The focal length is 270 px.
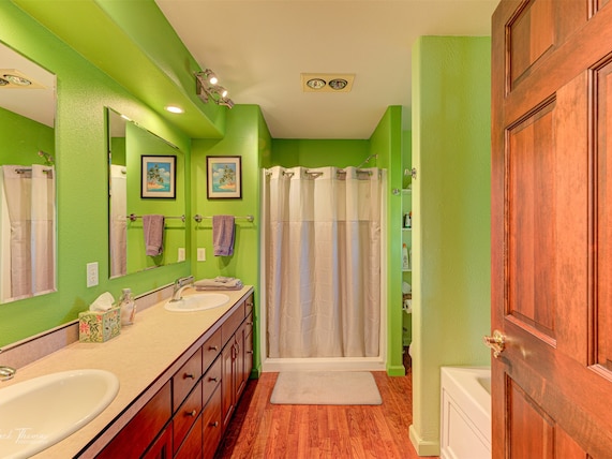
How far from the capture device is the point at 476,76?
1.59 m

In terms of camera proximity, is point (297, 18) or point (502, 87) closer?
point (502, 87)

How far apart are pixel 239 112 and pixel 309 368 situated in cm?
247

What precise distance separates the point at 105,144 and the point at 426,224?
185cm

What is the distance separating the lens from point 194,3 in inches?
55.8

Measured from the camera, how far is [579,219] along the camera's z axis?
23.1 inches

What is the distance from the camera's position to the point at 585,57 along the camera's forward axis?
1.89ft

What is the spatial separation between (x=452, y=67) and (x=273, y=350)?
268 cm

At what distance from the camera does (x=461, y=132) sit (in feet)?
5.21

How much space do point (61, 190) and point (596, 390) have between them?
6.26 feet

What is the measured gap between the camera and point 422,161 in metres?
1.60

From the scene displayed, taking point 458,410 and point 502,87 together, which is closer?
point 502,87

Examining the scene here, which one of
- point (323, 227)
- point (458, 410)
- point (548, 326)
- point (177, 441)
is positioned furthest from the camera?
point (323, 227)

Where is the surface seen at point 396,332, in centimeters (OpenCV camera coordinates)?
(84, 96, 249)

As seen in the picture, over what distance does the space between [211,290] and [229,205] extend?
77 cm

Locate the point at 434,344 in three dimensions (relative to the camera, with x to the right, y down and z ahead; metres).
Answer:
(0.78, 0.69, 1.60)

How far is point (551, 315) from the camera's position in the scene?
0.68 metres

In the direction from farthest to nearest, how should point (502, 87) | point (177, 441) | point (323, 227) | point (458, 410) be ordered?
point (323, 227), point (458, 410), point (177, 441), point (502, 87)

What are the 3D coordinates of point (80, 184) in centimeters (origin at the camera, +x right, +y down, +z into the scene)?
(-108, -21, 136)

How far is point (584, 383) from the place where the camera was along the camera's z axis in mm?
572

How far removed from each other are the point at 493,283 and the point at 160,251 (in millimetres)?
2083

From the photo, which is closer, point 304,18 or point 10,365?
point 10,365

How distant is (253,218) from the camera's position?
2.47m
